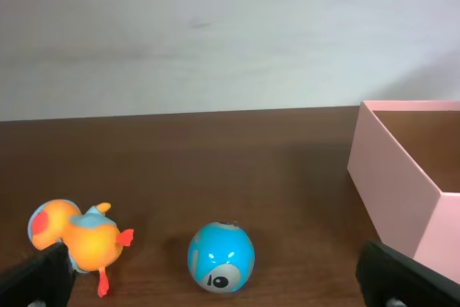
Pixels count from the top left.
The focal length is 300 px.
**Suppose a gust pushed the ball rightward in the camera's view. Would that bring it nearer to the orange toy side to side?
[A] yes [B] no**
B

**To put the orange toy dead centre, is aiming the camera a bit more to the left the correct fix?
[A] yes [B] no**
A

